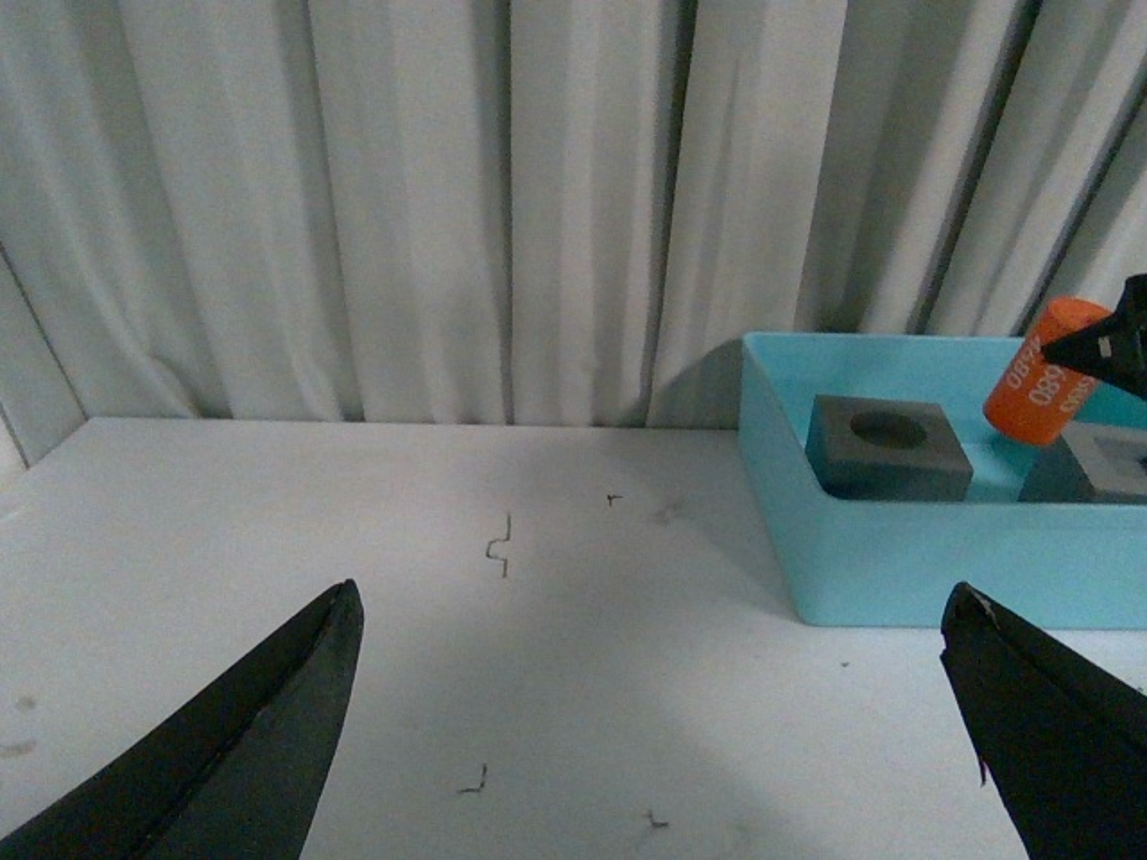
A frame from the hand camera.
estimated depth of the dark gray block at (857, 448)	47.4 centimeters
